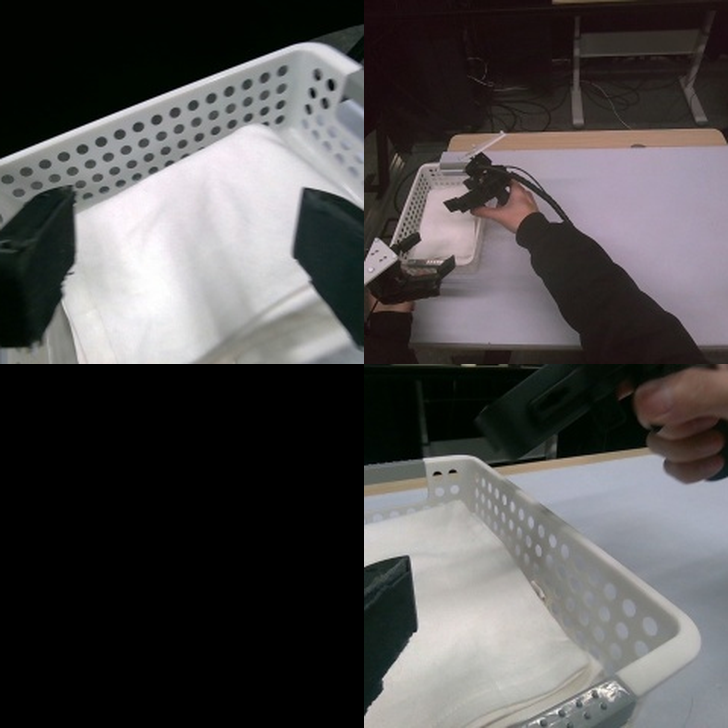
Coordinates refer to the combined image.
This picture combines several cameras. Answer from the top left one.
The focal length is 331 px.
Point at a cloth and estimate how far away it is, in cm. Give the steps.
Pixel: (196, 220)
Endpoints: (70, 320), (333, 185)
Size in pixels = sqrt((333 - 70)^2 + (320 - 185)^2) = 296 px
Actual size: about 17.9 cm
Depth = focal length * actual size / size in pixels = 331 * 17.9 / 296 = 20.0 cm
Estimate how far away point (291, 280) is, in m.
0.168
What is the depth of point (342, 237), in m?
0.085
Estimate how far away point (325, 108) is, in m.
0.237
